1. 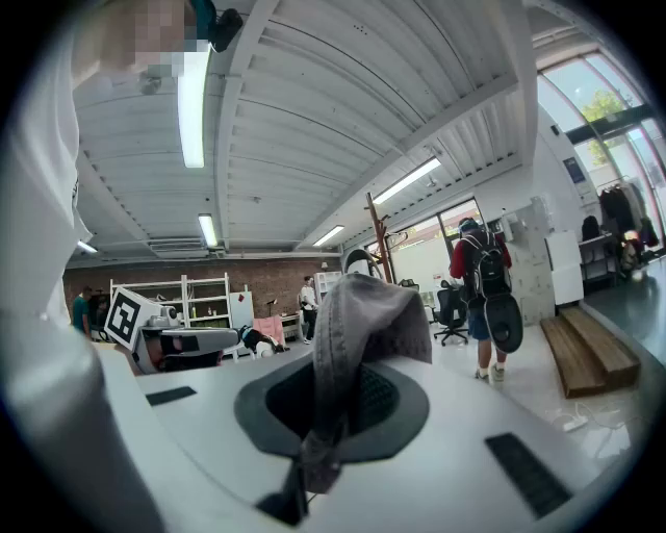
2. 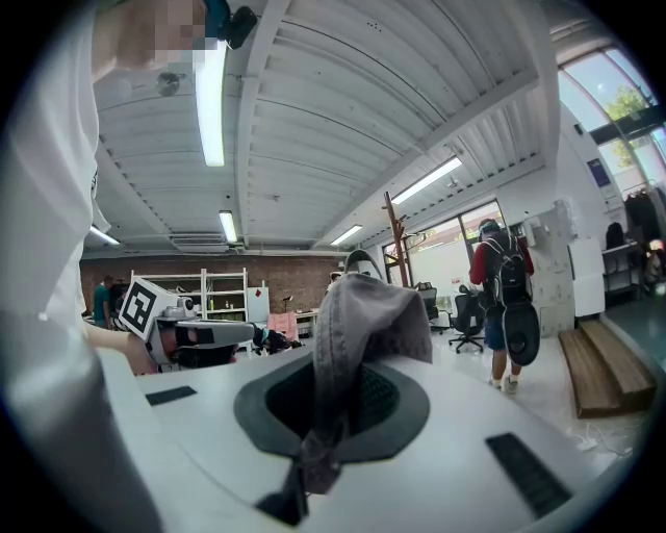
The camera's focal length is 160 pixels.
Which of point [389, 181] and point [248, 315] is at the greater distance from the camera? Point [248, 315]
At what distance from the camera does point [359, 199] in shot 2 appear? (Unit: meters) Around 2.68 m
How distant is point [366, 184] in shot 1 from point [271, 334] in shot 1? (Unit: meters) Around 3.52 m
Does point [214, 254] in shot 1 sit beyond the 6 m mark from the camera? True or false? False
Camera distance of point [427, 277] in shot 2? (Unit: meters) Around 3.79 m
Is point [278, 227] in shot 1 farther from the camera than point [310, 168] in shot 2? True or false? True
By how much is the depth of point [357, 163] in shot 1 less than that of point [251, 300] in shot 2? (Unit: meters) 1.46 m
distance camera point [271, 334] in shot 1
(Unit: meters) Around 3.22 m
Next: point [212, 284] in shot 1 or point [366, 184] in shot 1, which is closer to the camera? Point [366, 184] in shot 1
